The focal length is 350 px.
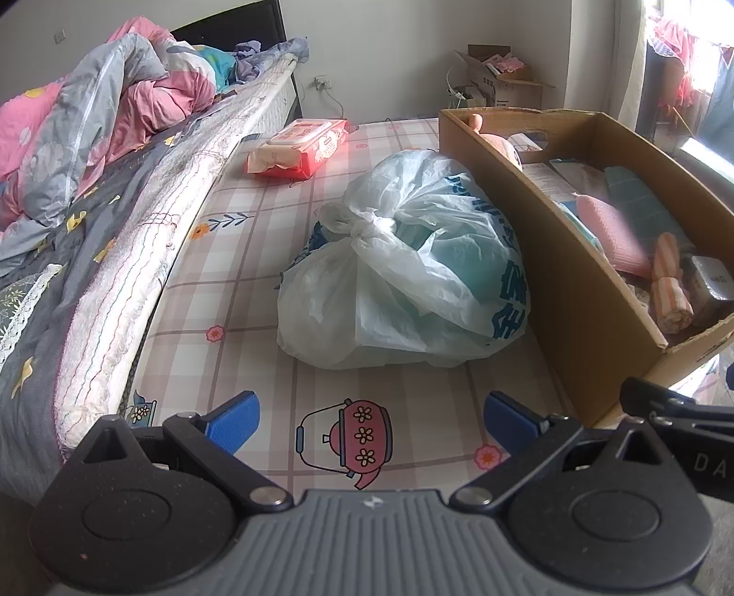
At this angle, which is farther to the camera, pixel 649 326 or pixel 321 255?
pixel 321 255

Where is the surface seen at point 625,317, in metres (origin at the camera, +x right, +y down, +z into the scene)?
(0.159, 0.010, 0.173)

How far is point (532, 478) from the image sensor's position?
0.061 m

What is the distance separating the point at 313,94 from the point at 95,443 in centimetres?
211.7

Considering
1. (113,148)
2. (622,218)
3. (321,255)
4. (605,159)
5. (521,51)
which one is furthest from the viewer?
(521,51)

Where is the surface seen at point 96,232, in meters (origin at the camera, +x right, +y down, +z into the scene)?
(-0.451, -0.114, 0.449)

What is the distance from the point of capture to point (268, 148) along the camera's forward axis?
522 millimetres

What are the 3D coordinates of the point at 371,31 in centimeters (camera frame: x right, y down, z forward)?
(1.9, -146.8, 150.9)

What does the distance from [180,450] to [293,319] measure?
220mm

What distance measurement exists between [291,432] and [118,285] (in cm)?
25.0

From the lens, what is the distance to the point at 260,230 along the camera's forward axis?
0.454m

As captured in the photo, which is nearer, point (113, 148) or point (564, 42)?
point (113, 148)

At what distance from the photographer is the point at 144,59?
2.317 ft

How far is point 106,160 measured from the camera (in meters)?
0.859

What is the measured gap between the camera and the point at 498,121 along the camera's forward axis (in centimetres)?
41.2

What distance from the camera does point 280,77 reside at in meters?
1.185

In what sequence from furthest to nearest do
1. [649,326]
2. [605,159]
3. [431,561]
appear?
[605,159] → [649,326] → [431,561]

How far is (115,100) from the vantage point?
647mm

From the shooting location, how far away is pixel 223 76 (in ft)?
3.857

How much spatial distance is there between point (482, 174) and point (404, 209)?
115 mm

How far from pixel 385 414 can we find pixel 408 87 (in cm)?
201.7

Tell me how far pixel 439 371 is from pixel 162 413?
25.8cm

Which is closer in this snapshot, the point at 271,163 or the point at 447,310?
the point at 447,310
